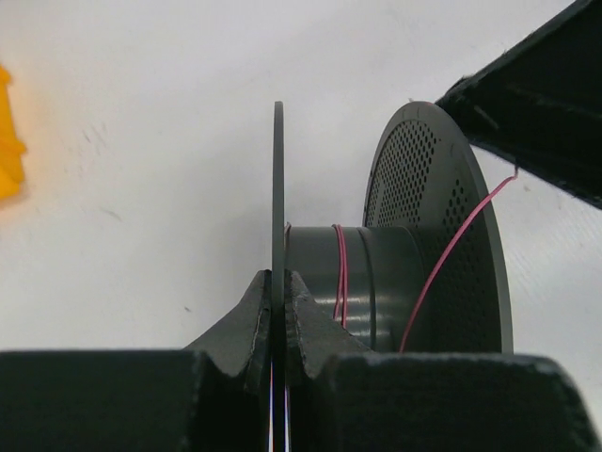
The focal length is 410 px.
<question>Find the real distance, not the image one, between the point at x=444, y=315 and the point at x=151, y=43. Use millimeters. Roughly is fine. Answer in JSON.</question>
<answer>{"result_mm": 407}</answer>
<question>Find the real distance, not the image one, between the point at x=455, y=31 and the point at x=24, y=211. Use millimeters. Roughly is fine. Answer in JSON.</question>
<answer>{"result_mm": 449}</answer>
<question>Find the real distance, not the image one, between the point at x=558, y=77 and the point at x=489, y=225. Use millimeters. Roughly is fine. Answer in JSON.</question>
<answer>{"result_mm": 52}</answer>
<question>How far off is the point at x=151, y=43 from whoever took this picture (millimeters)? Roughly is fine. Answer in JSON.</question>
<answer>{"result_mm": 420}</answer>
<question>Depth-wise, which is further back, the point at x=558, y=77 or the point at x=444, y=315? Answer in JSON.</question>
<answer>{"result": "point at x=444, y=315"}</answer>
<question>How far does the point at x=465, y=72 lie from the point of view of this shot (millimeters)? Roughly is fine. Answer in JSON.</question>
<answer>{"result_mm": 373}</answer>
